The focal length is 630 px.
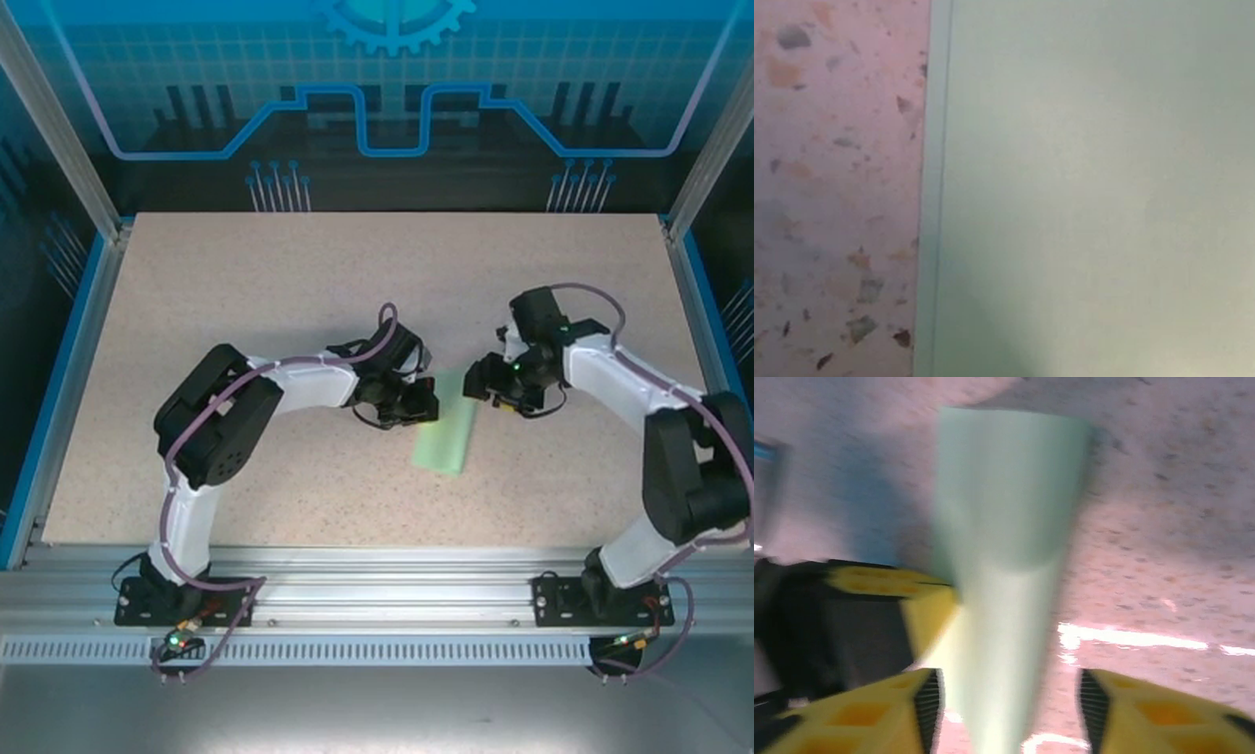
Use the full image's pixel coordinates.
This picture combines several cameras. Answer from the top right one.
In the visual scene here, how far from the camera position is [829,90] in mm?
65

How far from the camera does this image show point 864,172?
6.9 cm

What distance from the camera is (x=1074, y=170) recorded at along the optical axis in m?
0.084

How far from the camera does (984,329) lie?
81 mm

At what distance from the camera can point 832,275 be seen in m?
0.069

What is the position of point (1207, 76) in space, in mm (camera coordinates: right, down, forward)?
(31, -17, 96)

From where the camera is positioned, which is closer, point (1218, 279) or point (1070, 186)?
point (1070, 186)

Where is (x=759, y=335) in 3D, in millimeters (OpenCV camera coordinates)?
(-25, 15, 66)

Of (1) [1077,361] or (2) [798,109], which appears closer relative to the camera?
(2) [798,109]

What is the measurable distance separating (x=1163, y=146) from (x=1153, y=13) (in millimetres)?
19

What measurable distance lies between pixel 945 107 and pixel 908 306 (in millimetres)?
24

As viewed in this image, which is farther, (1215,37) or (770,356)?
(1215,37)

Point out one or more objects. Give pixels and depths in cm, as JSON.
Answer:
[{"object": "paper", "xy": [1209, 154], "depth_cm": 10.0}]

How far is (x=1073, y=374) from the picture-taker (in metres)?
0.092

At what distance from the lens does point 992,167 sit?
0.077 meters

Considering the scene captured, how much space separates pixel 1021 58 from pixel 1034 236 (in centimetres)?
2.3

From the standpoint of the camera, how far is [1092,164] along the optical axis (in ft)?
0.281

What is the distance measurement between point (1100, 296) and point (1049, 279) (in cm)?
1.1
